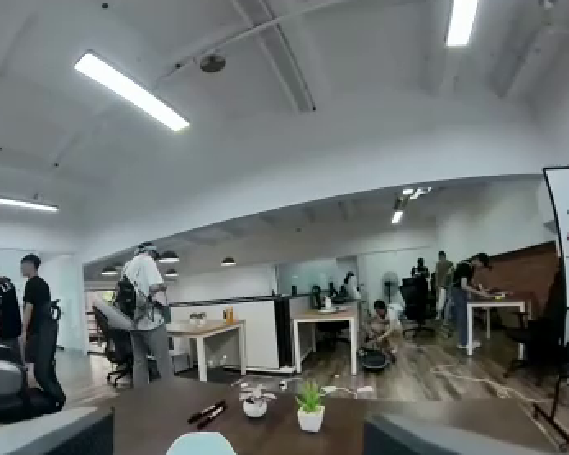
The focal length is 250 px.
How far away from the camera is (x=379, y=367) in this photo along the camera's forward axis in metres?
2.615

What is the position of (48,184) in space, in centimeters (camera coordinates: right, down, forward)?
(-442.9, -113.8, 359.3)

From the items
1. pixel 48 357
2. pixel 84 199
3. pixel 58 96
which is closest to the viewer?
pixel 48 357

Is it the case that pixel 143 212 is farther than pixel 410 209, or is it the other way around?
pixel 410 209

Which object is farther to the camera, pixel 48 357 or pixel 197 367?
pixel 197 367

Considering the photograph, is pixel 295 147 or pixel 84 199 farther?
pixel 84 199

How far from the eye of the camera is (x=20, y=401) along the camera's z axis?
0.751m

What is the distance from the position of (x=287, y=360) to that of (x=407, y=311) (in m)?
3.076

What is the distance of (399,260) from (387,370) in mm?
2903

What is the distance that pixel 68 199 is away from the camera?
14.070 feet

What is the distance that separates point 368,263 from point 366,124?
3067 millimetres

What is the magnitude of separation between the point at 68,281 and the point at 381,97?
6932 millimetres

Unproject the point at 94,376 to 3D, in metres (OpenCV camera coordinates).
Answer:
(-2.811, 2.113, 2.521)

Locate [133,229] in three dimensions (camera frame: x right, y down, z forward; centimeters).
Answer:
(-267.6, -8.1, 397.9)

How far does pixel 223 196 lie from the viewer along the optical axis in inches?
137.68

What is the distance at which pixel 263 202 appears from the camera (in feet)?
10.763

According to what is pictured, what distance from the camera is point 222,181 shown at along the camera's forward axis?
3.560 meters

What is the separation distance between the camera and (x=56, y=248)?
3.937 metres

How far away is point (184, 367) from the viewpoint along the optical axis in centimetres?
288.0

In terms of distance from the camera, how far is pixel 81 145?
10.246 ft

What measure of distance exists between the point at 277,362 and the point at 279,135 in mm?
2942

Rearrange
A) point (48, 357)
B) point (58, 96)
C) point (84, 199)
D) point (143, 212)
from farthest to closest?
point (84, 199), point (143, 212), point (58, 96), point (48, 357)

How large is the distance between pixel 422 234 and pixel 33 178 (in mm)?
7637
